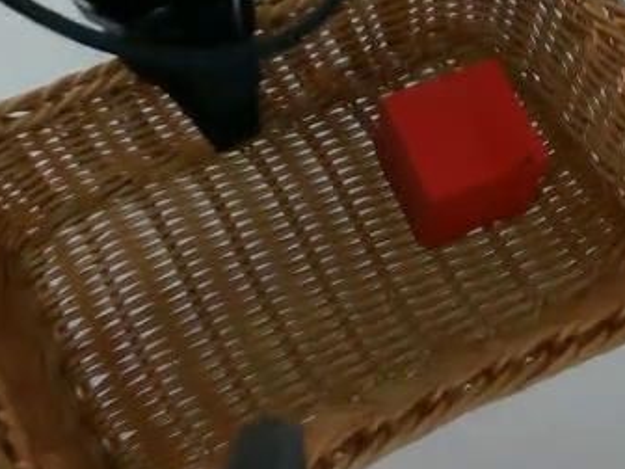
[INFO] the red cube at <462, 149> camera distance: 51.8 centimeters
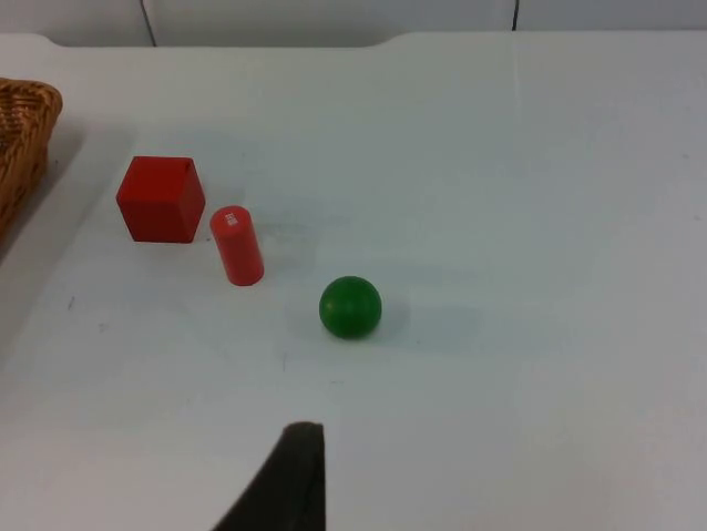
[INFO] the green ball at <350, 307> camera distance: 45.4 centimeters
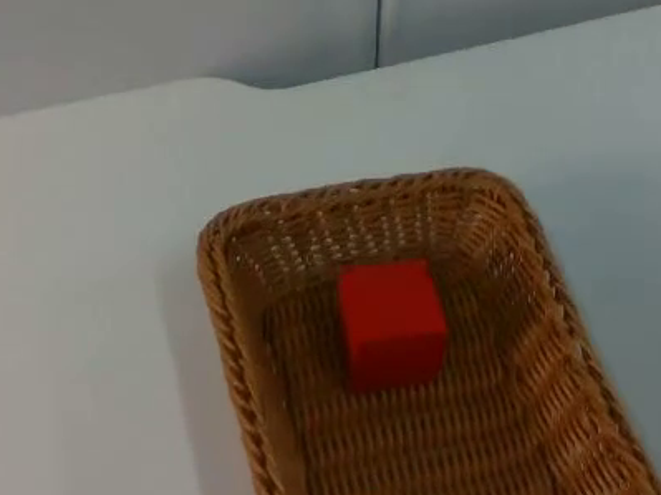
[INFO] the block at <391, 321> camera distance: 51.8 centimeters
